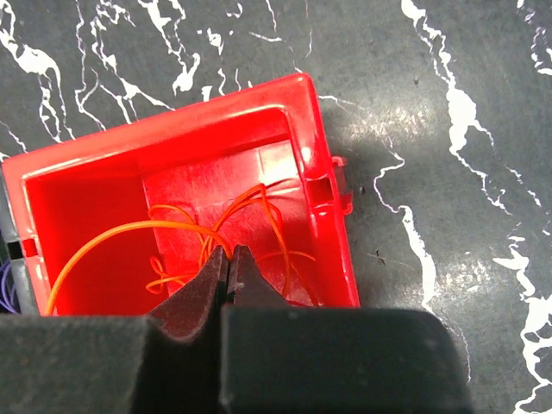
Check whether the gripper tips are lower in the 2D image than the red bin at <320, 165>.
Yes.

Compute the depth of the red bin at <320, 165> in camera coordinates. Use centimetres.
Somewhere near 10.9 centimetres.

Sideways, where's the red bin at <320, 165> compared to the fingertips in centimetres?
2.8 centimetres right, more or less.

